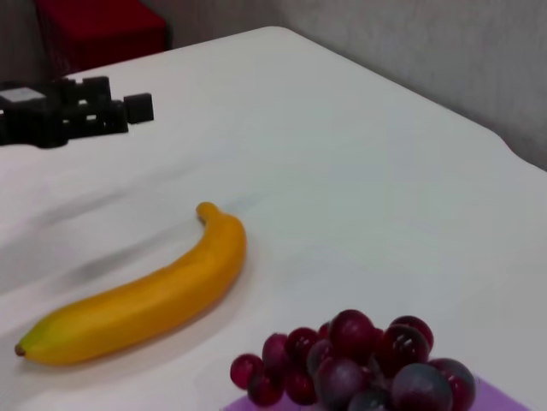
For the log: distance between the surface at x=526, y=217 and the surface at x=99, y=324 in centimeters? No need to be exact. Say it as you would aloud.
Thirty-nine centimetres.

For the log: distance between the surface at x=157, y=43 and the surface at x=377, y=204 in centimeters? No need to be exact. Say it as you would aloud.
Eighty-six centimetres.

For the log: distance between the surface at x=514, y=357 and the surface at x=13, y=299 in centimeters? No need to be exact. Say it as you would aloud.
Thirty-seven centimetres.

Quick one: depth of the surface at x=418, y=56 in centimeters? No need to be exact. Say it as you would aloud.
Sixty-eight centimetres.

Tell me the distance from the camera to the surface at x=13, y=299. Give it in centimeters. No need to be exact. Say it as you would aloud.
Thirty-nine centimetres.

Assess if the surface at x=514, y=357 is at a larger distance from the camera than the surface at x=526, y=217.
No.

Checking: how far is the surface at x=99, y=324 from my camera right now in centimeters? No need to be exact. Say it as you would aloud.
Thirty-four centimetres.

